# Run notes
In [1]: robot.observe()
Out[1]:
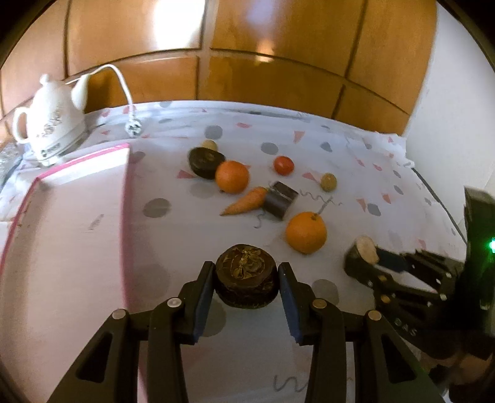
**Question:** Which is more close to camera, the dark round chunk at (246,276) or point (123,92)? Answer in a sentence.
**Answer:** Depth-wise, of the dark round chunk at (246,276) and point (123,92), the nearer is the dark round chunk at (246,276).

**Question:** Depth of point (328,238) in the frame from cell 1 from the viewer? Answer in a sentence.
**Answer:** Looking through the camera, point (328,238) in the frame from cell 1 is about 0.201 m away.

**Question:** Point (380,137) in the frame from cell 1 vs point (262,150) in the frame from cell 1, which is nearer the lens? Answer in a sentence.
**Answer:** Looking at point (380,137) in the frame from cell 1 and point (262,150) in the frame from cell 1, what sits nearer the lens is point (262,150) in the frame from cell 1.

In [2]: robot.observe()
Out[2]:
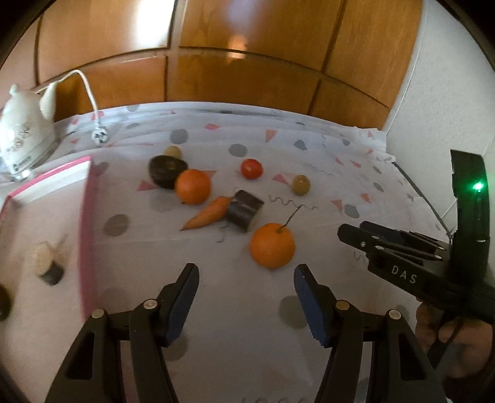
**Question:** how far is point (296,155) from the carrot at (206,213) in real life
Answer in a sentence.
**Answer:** The Euclidean distance from the carrot at (206,213) to point (296,155) measures 0.225 m.

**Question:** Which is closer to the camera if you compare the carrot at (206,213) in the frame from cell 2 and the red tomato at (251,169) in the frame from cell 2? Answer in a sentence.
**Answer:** For the carrot at (206,213) in the frame from cell 2 versus the red tomato at (251,169) in the frame from cell 2, closer to the camera is the carrot.

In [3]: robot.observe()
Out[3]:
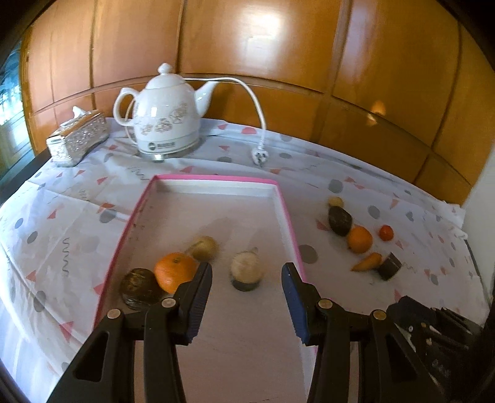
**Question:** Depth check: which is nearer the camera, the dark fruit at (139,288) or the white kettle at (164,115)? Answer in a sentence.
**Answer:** Comparing the dark fruit at (139,288) and the white kettle at (164,115), the smaller distance from the camera belongs to the dark fruit.

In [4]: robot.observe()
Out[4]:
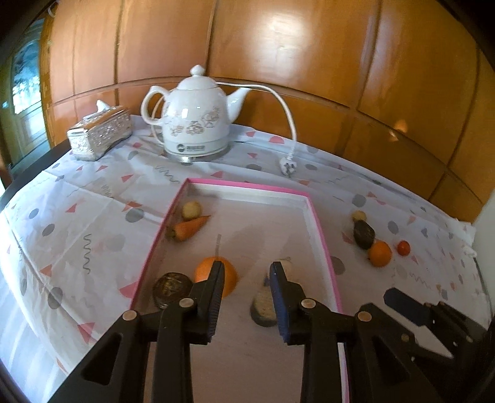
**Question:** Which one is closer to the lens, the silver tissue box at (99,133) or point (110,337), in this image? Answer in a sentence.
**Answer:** The silver tissue box at (99,133) and point (110,337) differ in depth, and the closer of them is point (110,337).

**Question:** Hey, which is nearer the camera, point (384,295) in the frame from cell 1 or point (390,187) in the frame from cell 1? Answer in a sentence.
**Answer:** Between point (384,295) in the frame from cell 1 and point (390,187) in the frame from cell 1, the one closer to the camera is point (384,295) in the frame from cell 1.

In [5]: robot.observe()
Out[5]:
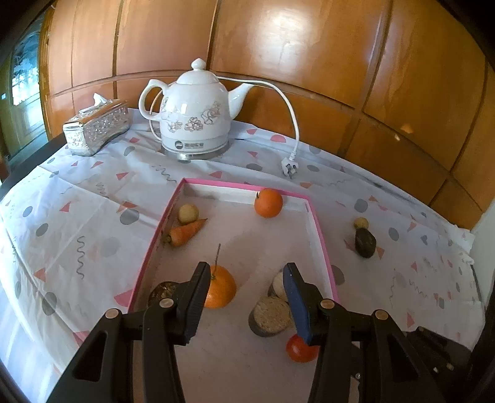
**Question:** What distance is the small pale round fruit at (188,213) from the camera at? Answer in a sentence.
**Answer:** The distance between the lens and the small pale round fruit at (188,213) is 0.222 m.

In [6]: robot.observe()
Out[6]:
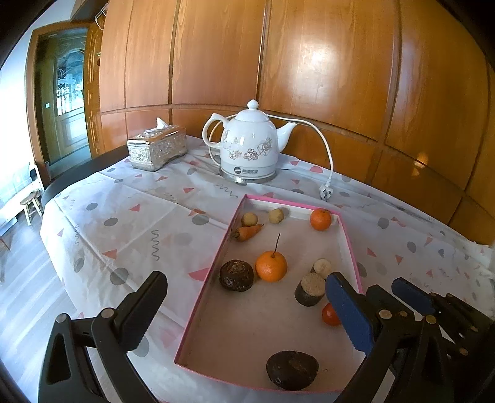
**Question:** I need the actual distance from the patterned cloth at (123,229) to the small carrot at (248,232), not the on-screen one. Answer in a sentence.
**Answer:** As the crow flies, the patterned cloth at (123,229) to the small carrot at (248,232) is 0.222 m.

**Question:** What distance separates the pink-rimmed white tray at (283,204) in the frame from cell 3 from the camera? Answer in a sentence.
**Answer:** The range from the camera to the pink-rimmed white tray at (283,204) in the frame from cell 3 is 0.241 m.

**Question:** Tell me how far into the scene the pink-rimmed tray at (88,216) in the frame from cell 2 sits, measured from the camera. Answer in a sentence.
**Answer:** The depth of the pink-rimmed tray at (88,216) in the frame from cell 2 is 0.141 m.

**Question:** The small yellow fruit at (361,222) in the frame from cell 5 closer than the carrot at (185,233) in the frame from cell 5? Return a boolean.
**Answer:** false

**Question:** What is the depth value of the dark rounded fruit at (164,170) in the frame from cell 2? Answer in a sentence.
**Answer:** The dark rounded fruit at (164,170) in the frame from cell 2 lies at roughly 0.198 m from the camera.

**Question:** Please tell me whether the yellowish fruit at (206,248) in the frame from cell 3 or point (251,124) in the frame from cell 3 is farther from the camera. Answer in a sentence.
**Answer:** Between the yellowish fruit at (206,248) in the frame from cell 3 and point (251,124) in the frame from cell 3, the one lying at greater depth is point (251,124) in the frame from cell 3.

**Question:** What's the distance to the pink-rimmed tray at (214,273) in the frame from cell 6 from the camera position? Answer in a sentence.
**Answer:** The image puts the pink-rimmed tray at (214,273) in the frame from cell 6 at a depth of 0.223 m.

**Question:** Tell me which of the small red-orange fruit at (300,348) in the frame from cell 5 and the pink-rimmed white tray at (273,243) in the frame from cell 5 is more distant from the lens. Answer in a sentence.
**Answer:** Between the small red-orange fruit at (300,348) in the frame from cell 5 and the pink-rimmed white tray at (273,243) in the frame from cell 5, the one lying at greater depth is the pink-rimmed white tray.

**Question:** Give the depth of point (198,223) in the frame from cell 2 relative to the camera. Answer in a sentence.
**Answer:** Point (198,223) in the frame from cell 2 lies at roughly 0.182 m from the camera.

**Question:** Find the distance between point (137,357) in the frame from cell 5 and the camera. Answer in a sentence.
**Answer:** The z-distance from the camera to point (137,357) in the frame from cell 5 is 0.112 m.

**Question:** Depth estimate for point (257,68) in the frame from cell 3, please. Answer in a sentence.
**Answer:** The distance from the camera to point (257,68) in the frame from cell 3 is 0.351 m.

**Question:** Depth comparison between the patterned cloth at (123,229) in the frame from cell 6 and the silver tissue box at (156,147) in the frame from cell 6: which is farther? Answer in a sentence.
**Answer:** Comparing how far the patterned cloth at (123,229) in the frame from cell 6 and the silver tissue box at (156,147) in the frame from cell 6 are from the camera, the farther is the silver tissue box.

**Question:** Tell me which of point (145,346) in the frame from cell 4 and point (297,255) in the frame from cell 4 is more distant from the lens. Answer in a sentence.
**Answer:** Between point (145,346) in the frame from cell 4 and point (297,255) in the frame from cell 4, the one lying at greater depth is point (297,255) in the frame from cell 4.

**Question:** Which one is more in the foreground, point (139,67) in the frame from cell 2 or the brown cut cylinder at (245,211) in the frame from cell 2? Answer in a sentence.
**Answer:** Of point (139,67) in the frame from cell 2 and the brown cut cylinder at (245,211) in the frame from cell 2, nearest the camera position is the brown cut cylinder at (245,211) in the frame from cell 2.

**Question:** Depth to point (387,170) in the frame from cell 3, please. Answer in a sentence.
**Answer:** The z-distance from the camera to point (387,170) in the frame from cell 3 is 0.443 m.

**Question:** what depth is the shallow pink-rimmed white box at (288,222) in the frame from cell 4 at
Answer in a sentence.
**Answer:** By my estimate, the shallow pink-rimmed white box at (288,222) in the frame from cell 4 is 0.267 m from the camera.

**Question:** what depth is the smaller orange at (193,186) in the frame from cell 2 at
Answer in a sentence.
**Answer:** Seen from the camera, the smaller orange at (193,186) in the frame from cell 2 lies at a depth of 0.185 m.

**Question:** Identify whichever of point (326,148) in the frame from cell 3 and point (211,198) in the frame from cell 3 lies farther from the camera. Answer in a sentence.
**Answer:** Of point (326,148) in the frame from cell 3 and point (211,198) in the frame from cell 3, the one sitting further away is point (326,148) in the frame from cell 3.

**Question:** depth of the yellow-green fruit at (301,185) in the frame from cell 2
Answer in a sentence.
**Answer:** Looking through the camera, the yellow-green fruit at (301,185) in the frame from cell 2 is about 0.250 m away.

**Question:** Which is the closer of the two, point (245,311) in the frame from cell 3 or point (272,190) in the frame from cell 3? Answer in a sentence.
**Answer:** Between point (245,311) in the frame from cell 3 and point (272,190) in the frame from cell 3, the one more in the foreground is point (245,311) in the frame from cell 3.

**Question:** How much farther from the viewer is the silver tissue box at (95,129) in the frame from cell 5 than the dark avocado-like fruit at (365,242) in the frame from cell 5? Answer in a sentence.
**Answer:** From the viewpoint, the silver tissue box at (95,129) in the frame from cell 5 is farther than the dark avocado-like fruit at (365,242) in the frame from cell 5 by approximately 0.073 m.

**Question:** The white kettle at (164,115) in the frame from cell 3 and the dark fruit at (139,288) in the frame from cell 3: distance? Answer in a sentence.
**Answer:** The straight-line distance between the white kettle at (164,115) in the frame from cell 3 and the dark fruit at (139,288) in the frame from cell 3 is 0.296 m.

